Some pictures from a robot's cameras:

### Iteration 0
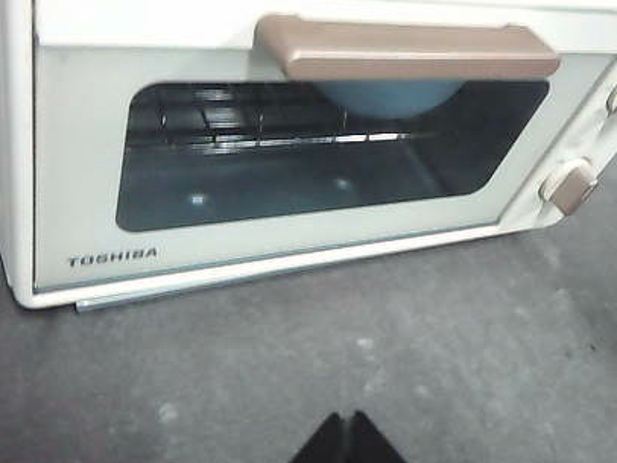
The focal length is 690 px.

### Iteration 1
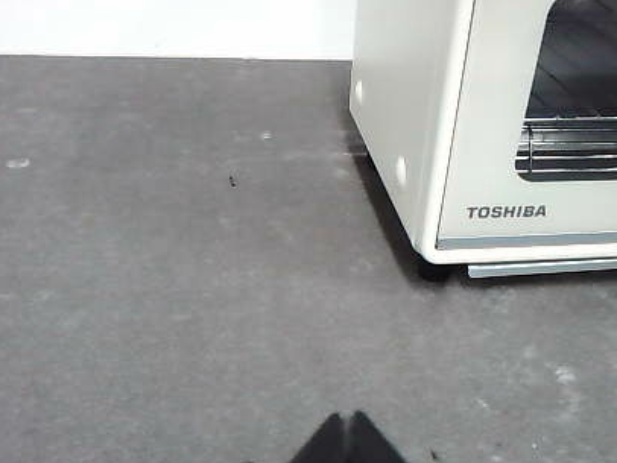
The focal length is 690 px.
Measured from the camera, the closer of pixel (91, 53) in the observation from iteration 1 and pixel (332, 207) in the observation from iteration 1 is pixel (332, 207) in the observation from iteration 1.
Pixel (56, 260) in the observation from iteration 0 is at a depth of 33 cm.
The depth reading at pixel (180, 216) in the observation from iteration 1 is 44 cm.
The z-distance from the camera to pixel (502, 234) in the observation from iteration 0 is 53 cm.
